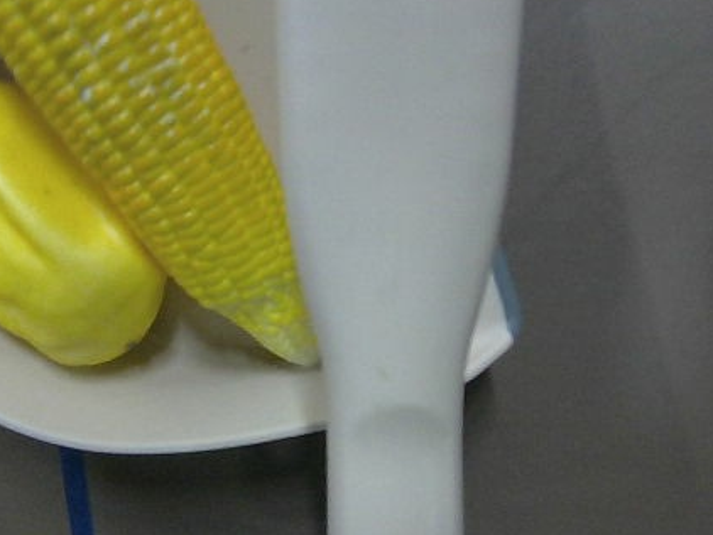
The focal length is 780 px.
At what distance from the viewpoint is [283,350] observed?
0.778 feet

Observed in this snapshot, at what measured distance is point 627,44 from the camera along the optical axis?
0.790 ft

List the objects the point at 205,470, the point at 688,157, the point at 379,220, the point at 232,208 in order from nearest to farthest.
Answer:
the point at 379,220, the point at 232,208, the point at 688,157, the point at 205,470

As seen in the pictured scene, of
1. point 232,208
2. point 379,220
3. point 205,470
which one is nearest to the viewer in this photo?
point 379,220

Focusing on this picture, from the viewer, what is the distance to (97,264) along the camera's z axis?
0.737ft

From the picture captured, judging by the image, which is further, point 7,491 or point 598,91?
point 7,491

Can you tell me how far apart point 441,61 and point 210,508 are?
0.683ft

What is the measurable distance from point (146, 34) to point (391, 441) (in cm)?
11.6

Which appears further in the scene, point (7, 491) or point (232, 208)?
point (7, 491)

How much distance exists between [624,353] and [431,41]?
0.15m

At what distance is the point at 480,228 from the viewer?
0.14 m

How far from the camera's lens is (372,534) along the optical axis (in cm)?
14.1

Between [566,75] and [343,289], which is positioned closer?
[343,289]

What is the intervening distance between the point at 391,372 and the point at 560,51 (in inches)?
5.73

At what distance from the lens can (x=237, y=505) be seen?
0.29 m

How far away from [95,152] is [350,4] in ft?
0.31

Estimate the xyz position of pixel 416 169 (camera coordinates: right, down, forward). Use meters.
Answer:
(0.011, -0.017, 0.139)

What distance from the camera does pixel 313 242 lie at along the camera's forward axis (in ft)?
0.47

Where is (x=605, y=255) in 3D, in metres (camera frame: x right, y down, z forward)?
(0.079, -0.004, 0.252)

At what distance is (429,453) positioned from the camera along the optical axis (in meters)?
0.14

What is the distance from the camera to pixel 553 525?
0.880 feet

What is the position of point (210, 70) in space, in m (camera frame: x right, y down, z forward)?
(-0.038, -0.052, 0.200)

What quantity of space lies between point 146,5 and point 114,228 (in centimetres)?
6.9
